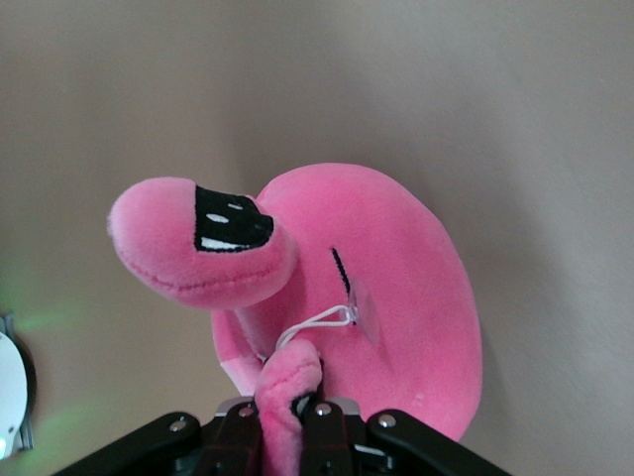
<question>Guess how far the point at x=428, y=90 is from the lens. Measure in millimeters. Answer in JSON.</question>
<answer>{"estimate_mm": 296}</answer>
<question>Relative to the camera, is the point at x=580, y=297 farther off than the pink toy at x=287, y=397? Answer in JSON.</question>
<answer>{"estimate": true}</answer>
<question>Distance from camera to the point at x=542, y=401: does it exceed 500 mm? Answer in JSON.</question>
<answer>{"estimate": false}</answer>
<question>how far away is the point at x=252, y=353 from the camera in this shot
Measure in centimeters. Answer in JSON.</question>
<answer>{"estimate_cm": 16.4}</answer>
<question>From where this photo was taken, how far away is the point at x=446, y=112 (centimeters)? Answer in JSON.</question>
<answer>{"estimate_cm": 29.0}</answer>
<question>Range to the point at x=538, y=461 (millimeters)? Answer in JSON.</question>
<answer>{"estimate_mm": 258}</answer>
